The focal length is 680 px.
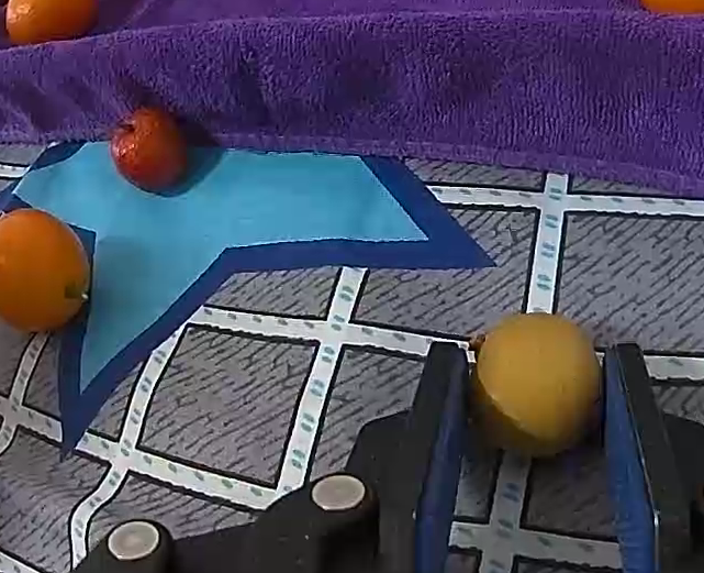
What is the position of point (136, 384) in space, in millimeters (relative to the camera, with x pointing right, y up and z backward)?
(-52, -24, -156)

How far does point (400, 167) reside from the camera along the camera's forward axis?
6.64 inches

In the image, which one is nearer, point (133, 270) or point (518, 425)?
point (518, 425)

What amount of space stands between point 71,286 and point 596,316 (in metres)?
0.128

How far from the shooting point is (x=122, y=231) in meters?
0.188

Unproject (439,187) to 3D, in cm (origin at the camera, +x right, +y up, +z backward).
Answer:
(2.1, 2.4, -16.1)

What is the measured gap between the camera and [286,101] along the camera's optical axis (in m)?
0.169

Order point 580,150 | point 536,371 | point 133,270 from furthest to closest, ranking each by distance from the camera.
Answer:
point 133,270, point 580,150, point 536,371

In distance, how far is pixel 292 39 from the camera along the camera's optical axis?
154 mm

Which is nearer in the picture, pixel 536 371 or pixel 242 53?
pixel 536 371

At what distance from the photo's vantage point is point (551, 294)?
5.39 inches

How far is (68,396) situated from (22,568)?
0.045m

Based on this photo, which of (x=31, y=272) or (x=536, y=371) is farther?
(x=31, y=272)

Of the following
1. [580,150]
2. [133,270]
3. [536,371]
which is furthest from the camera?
[133,270]

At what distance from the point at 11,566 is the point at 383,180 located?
0.441 ft

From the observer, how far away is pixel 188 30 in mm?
167

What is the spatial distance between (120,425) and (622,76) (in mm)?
137

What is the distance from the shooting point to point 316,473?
130 millimetres

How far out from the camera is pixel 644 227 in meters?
0.138

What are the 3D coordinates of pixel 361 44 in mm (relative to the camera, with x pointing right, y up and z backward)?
(1, 55, -149)

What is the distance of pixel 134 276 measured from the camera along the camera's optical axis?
177 millimetres

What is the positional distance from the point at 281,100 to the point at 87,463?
0.101 metres

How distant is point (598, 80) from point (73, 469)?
0.488 feet
